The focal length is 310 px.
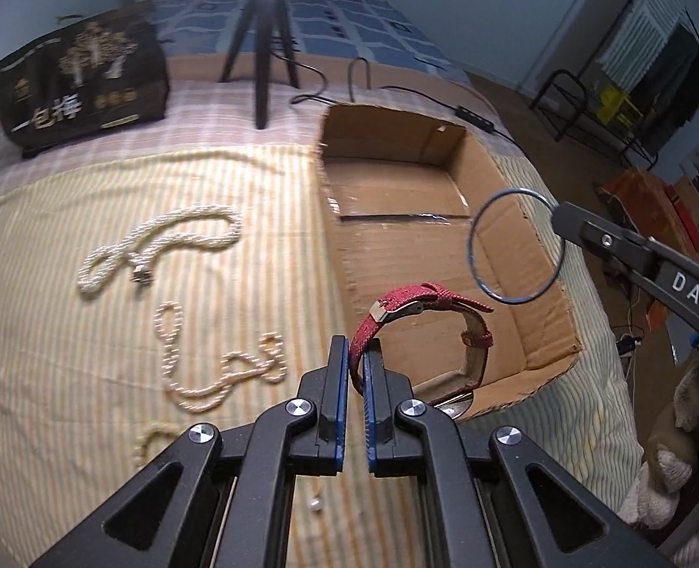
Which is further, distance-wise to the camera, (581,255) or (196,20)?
(196,20)

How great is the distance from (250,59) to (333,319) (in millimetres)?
431

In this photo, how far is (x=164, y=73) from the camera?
9.91 inches

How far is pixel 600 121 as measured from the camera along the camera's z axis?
1297 millimetres

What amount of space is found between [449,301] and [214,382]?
15.6 centimetres

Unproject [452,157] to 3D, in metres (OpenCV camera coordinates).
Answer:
(0.117, -0.142, 0.319)

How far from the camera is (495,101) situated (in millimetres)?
1367

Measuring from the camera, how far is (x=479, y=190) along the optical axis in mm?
292

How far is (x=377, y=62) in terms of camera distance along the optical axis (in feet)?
1.615

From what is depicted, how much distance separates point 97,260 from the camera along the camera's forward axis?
192 millimetres

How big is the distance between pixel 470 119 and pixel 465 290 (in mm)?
328

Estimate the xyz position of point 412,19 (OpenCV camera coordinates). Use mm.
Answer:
(333, -1393, 1184)

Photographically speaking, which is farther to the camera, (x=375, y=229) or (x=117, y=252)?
(x=375, y=229)

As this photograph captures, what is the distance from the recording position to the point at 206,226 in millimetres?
234

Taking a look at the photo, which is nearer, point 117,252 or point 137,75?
point 117,252

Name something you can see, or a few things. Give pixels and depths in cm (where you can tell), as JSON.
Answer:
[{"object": "bangle", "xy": [474, 242]}, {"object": "black gift bag", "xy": [79, 75]}, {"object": "pearl strand", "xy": [199, 392]}, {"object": "open cardboard box", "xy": [540, 254], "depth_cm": 23.2}, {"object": "thick white rope necklace", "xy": [160, 247]}, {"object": "red wristwatch", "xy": [428, 302], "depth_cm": 11.5}]

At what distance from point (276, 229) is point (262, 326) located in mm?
82

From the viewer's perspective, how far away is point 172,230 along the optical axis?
223mm
